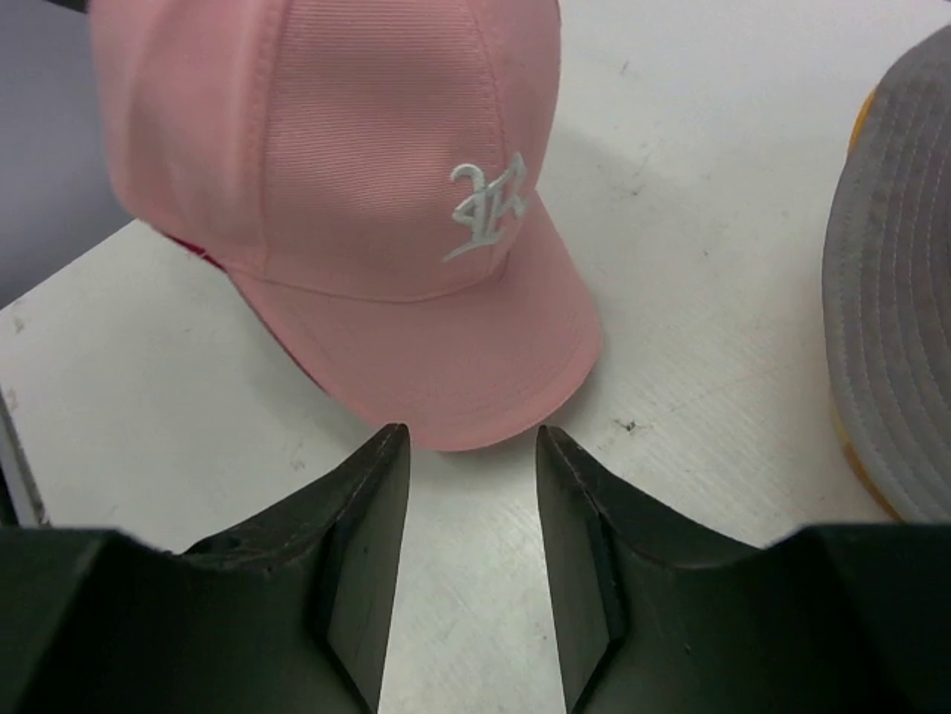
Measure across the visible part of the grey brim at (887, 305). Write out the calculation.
True size: about 16.6 cm
Endpoints: (887, 75), (887, 499)
Apparent size = 499 - 75 = 424 px
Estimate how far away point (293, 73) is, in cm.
16.8
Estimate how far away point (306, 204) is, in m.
0.189
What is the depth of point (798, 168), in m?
0.374
